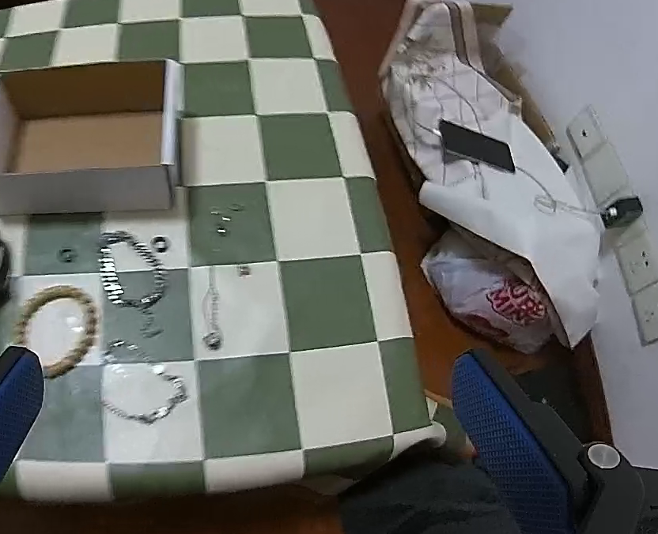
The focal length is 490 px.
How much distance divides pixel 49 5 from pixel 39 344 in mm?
417

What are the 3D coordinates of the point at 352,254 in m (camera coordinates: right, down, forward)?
(0.020, -0.010, 0.415)

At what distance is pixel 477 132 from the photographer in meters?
0.807

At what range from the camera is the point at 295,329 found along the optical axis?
1.249ft

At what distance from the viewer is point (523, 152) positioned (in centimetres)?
81.9

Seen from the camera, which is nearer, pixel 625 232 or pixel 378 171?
pixel 625 232

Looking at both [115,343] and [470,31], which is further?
[470,31]

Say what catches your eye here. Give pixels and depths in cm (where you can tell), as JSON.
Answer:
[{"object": "pendant necklace", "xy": [212, 311]}, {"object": "box", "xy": [81, 141], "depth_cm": 39.9}, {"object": "table", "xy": [315, 276], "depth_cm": 40.1}, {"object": "chain", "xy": [133, 276]}]

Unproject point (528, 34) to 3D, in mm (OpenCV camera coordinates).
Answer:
(433, -460, 869)

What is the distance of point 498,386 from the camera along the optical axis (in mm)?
96

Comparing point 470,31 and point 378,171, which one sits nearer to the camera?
point 470,31

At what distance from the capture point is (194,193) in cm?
40.5

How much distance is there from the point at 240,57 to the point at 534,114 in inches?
25.33

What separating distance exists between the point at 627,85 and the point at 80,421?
34.35 inches

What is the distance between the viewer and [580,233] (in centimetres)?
70.4

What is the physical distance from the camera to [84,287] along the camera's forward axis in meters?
0.354

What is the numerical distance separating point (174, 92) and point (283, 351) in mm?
225

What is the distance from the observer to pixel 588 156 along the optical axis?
2.581 ft
